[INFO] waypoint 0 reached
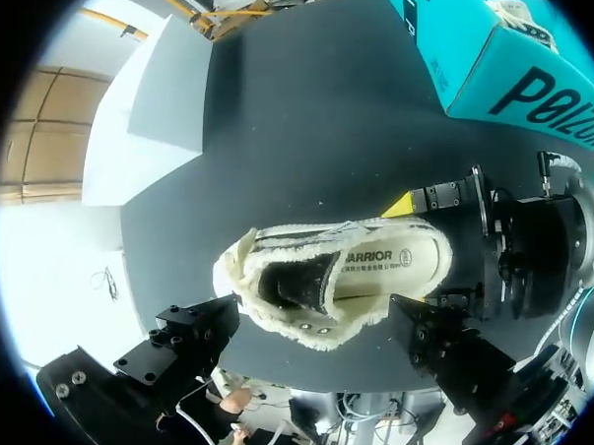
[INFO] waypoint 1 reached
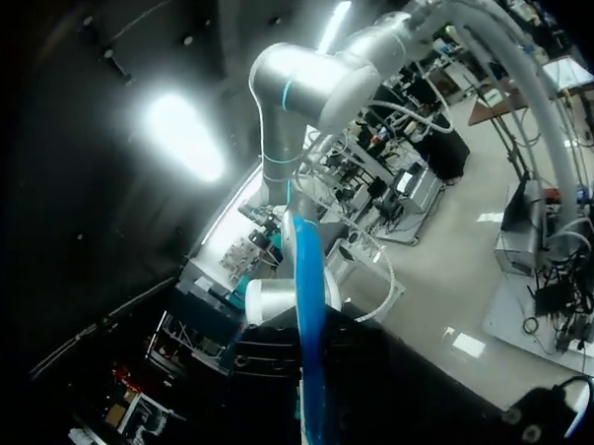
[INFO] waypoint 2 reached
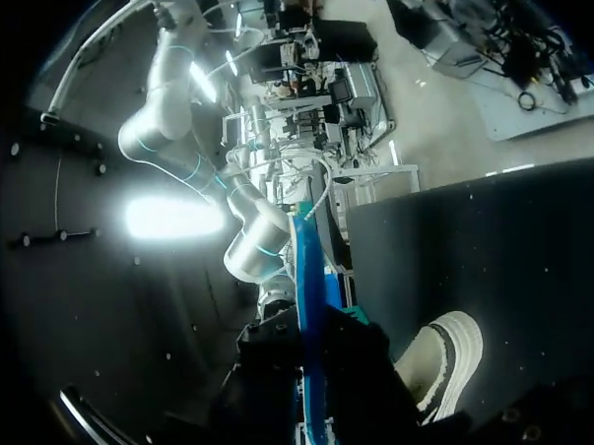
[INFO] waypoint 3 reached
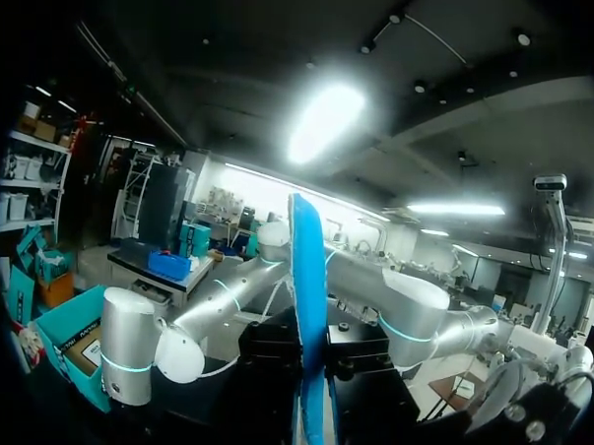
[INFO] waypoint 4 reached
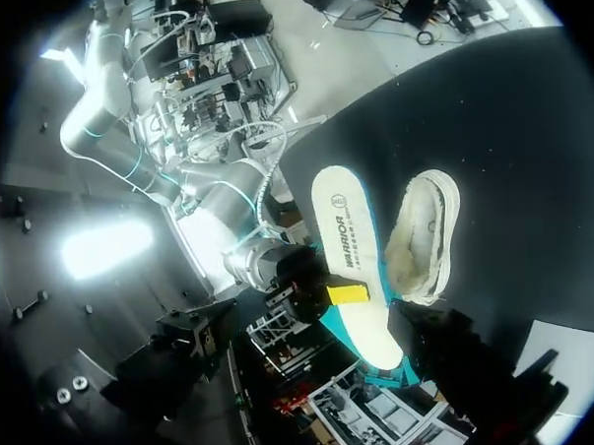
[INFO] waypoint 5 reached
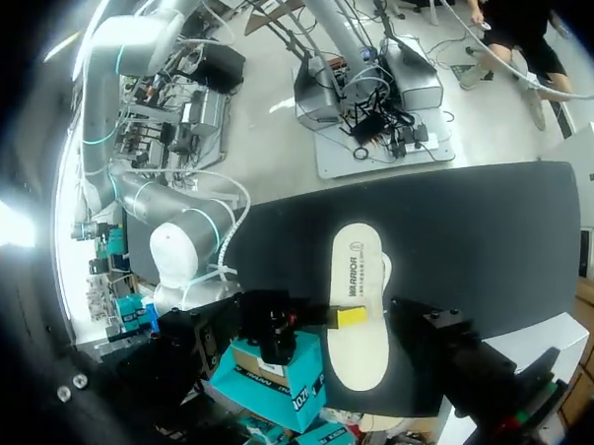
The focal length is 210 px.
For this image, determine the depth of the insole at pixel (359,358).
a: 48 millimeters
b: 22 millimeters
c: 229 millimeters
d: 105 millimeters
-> c
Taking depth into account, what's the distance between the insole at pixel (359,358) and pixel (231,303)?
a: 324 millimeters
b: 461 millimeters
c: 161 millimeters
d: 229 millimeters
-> d
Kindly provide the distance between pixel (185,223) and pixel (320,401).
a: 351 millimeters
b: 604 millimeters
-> b
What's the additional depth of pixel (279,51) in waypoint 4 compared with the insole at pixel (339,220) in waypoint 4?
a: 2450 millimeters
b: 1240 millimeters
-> b
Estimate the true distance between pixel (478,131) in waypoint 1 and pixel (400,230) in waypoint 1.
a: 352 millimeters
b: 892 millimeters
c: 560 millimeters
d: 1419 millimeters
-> d
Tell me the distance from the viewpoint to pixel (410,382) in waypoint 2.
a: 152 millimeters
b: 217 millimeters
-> a
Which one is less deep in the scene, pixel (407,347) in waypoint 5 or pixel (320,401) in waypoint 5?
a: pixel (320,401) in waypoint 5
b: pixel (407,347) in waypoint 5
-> b
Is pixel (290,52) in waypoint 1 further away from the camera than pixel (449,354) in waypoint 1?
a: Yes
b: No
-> b
